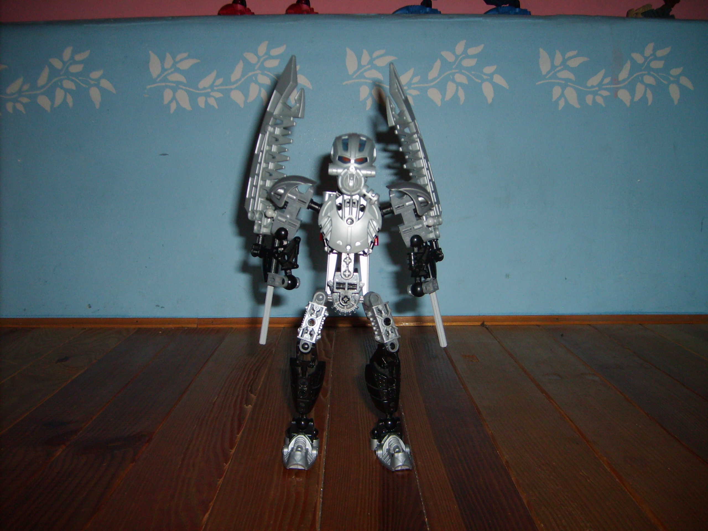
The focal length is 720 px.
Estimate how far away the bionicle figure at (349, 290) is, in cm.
48.3
